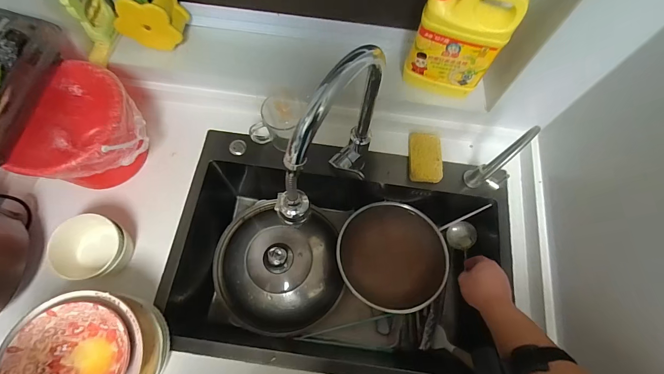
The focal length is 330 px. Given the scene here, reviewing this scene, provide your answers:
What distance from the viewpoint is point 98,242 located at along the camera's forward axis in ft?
2.077

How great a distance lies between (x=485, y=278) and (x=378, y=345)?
1.110ft

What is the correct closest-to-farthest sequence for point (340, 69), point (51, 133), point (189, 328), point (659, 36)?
point (340, 69)
point (659, 36)
point (51, 133)
point (189, 328)

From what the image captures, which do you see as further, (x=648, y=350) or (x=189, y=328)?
(x=189, y=328)

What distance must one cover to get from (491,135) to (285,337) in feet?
2.132

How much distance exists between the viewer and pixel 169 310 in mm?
755

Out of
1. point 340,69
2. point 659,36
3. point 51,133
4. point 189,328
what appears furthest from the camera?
point 189,328

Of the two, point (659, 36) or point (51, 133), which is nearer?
point (659, 36)

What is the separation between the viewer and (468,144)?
761 mm

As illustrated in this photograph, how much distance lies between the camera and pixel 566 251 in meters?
0.688

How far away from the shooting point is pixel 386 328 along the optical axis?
0.768 meters

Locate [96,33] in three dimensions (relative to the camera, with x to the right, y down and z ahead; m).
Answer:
(-0.469, -0.305, 0.646)

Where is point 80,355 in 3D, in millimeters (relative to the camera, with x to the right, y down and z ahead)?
(-394, 264, 509)

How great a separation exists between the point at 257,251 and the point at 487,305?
50.7cm

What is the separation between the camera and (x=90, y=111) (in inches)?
27.91

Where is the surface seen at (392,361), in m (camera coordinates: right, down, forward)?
(0.141, 0.406, 0.757)

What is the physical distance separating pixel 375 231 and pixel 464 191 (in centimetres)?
26.2

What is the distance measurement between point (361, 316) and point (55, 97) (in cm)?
78.4

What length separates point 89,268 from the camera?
62.2cm

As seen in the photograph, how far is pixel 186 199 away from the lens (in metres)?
0.684

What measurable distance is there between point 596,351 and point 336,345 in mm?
520

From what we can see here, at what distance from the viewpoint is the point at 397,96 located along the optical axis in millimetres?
761

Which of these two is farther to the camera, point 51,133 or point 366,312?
point 366,312
